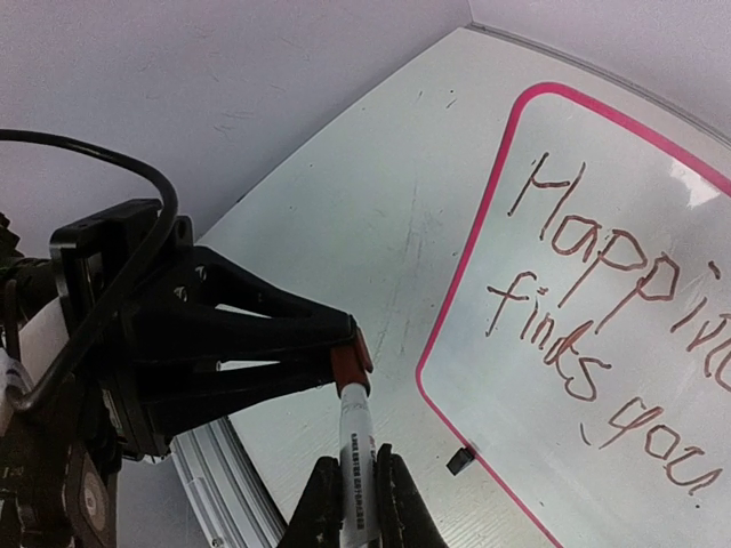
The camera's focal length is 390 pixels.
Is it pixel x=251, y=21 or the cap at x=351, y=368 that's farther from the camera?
It would be pixel x=251, y=21.
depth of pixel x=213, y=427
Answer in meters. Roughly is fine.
Pixel x=213, y=427 sits about 0.44 m away.
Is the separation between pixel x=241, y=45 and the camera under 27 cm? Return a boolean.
False
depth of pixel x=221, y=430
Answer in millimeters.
Its depth is about 431 mm.
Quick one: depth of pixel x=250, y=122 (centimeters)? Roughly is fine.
The depth is 58 cm.
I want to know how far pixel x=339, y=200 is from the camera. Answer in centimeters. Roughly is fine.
Depth: 54 cm.
